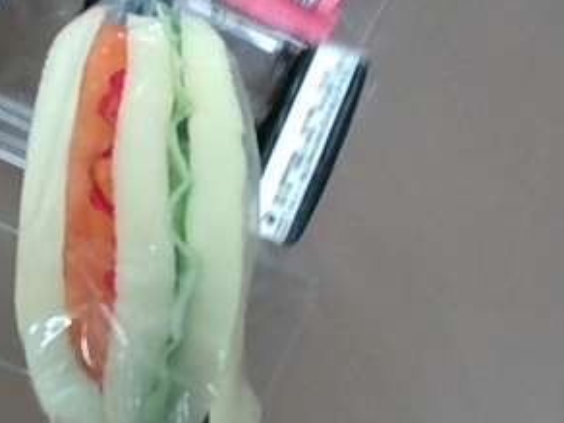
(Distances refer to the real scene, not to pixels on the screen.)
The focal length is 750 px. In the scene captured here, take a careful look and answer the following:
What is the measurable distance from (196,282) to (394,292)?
1.057 ft

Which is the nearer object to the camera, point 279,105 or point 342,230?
point 279,105

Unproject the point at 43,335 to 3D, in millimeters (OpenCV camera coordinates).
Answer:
(-42, 22, 129)

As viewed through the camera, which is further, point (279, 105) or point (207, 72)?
point (279, 105)

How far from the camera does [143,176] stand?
0.13 metres

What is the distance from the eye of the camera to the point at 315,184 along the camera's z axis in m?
0.28

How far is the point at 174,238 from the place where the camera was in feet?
0.43

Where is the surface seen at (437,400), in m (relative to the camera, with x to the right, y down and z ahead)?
(0.090, 0.111, 0.458)

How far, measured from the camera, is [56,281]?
0.13 meters

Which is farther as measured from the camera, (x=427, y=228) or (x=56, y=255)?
(x=427, y=228)

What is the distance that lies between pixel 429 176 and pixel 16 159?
0.23 m

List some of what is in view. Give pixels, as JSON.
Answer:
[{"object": "clear-wrapped wedge sandwich", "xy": [134, 255]}]

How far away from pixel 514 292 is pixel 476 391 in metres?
0.06

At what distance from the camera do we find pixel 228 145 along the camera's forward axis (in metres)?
0.14

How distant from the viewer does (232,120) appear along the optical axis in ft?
0.46

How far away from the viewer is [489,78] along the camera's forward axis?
426mm

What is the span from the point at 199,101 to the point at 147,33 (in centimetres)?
1.7

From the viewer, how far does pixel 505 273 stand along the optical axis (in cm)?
45.0
